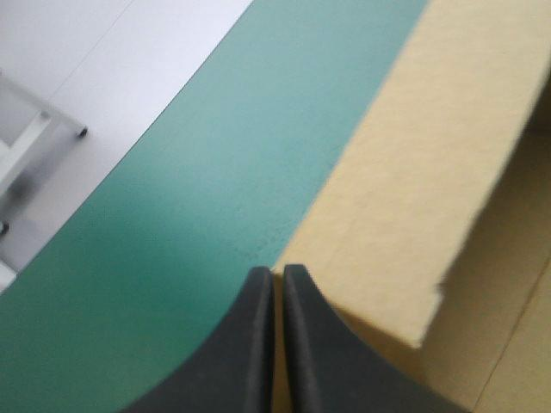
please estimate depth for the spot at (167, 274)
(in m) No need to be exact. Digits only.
0.53
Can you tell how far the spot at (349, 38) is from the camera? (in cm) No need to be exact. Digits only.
56
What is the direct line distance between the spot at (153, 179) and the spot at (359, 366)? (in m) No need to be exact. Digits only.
0.56
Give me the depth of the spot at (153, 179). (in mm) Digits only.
598
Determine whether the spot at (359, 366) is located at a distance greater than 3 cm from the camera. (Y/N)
Y
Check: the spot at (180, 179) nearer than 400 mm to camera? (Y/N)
N
